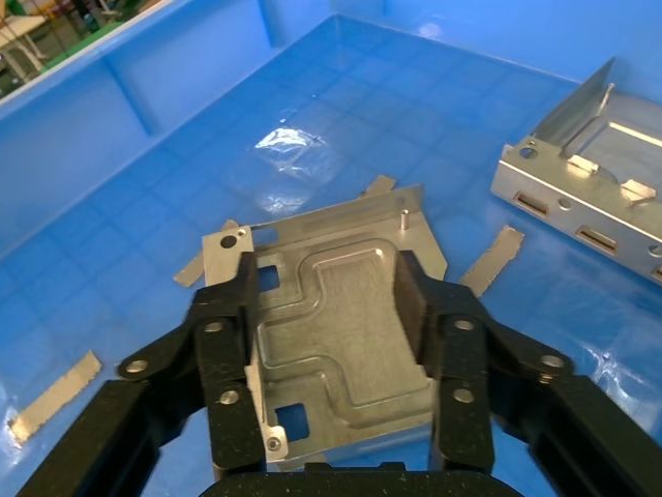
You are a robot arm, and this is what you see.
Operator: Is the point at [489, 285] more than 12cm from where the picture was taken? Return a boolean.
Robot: True
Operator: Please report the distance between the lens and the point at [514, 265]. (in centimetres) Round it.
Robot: 22cm
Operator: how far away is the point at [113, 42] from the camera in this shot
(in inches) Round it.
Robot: 10in
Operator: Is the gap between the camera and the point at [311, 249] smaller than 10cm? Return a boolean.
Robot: False
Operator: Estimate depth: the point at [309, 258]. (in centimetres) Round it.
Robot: 23cm
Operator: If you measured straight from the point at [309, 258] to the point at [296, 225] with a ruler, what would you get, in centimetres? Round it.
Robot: 2cm
